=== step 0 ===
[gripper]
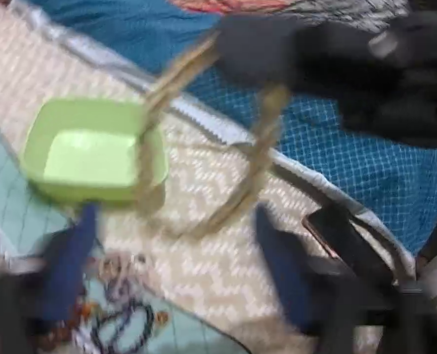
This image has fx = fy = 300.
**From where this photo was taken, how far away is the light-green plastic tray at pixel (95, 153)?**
approximately 15.7 inches

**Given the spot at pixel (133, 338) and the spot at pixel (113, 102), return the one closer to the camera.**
the spot at pixel (133, 338)

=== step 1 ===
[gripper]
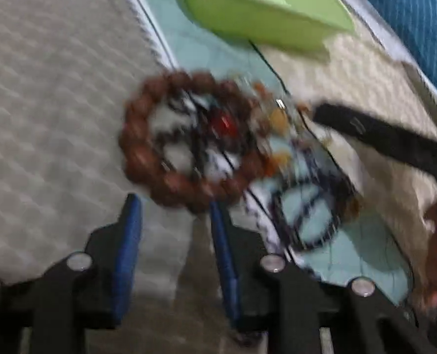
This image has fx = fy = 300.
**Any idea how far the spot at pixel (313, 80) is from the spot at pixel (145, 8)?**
approximately 5.9 inches

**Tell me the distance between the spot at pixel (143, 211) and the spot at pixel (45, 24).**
approximately 5.1 inches

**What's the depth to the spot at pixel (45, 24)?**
approximately 5.8 inches

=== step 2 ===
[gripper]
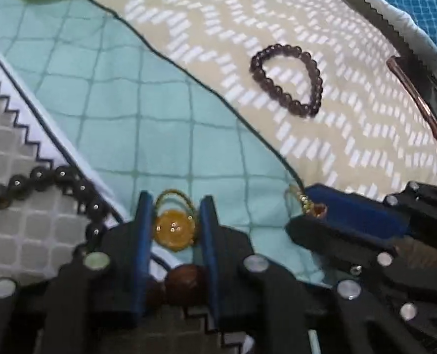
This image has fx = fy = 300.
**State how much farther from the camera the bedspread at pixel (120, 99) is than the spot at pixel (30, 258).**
approximately 1.6 inches

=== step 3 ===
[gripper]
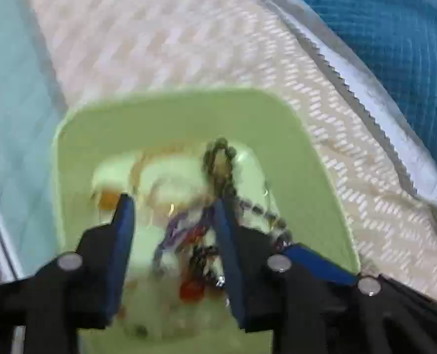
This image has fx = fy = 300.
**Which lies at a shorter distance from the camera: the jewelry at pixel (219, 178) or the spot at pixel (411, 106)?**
the jewelry at pixel (219, 178)

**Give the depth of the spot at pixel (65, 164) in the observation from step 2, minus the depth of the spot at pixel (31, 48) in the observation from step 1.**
-1.0 inches

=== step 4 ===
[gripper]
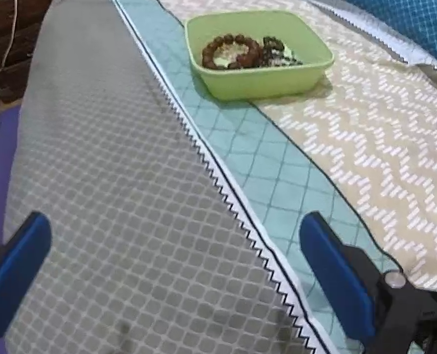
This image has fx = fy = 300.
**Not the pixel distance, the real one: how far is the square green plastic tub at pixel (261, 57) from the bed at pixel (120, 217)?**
approximately 10.7 inches

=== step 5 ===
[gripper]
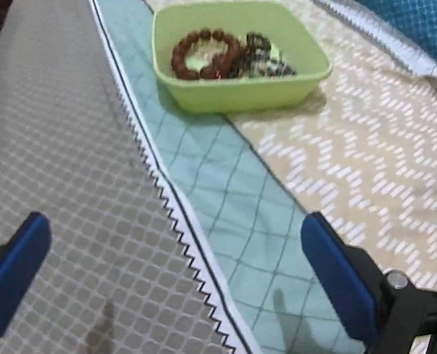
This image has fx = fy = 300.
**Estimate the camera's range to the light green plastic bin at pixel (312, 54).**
approximately 11.8 inches

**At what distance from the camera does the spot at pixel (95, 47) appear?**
approximately 13.9 inches

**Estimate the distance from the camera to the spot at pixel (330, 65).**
approximately 10.4 inches

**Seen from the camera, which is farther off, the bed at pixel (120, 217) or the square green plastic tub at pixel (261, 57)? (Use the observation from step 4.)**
the square green plastic tub

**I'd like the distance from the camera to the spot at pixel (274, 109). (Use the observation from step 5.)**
approximately 11.4 inches

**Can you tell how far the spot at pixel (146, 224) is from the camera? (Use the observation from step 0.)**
approximately 13.3 inches

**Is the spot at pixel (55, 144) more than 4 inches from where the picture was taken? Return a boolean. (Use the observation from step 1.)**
true

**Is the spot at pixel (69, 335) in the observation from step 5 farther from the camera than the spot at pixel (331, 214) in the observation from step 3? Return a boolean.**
false

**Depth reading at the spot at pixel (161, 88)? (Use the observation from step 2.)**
approximately 5.8 inches

